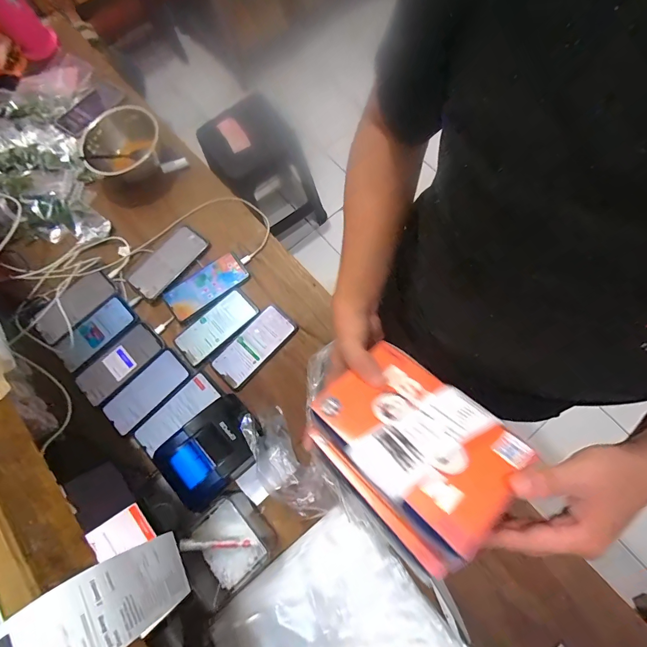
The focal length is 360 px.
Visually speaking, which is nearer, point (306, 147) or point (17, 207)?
point (17, 207)

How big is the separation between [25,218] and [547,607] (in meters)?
1.200

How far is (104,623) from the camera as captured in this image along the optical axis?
0.240 meters

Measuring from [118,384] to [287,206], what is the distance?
122.0 centimetres

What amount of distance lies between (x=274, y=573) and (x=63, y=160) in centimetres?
98.0

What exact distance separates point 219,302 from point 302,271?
17.4cm

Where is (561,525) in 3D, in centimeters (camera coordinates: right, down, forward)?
(19.3, 16.3, 29.2)

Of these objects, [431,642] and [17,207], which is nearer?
[431,642]

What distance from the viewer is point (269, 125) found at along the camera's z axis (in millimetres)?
1213

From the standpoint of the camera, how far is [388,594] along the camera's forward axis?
1.759ft

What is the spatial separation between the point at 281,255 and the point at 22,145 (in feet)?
2.180

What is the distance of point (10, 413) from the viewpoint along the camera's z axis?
12.71 inches

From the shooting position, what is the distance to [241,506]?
1.957 ft

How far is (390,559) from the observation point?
0.556 m

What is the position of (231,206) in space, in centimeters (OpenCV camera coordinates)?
(-19.8, -25.2, 77.9)

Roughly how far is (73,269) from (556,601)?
1019 mm

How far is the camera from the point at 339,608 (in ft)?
1.680

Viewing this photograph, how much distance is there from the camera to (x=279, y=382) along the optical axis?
0.660 metres

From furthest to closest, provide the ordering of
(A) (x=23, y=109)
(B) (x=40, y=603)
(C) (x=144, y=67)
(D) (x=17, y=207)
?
(C) (x=144, y=67) > (A) (x=23, y=109) > (D) (x=17, y=207) > (B) (x=40, y=603)

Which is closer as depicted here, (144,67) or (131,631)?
(131,631)

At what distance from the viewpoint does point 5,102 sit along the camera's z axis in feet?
2.833

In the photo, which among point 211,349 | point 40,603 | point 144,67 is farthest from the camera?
point 144,67

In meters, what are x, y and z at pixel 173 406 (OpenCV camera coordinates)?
(-0.272, 0.150, 0.657)
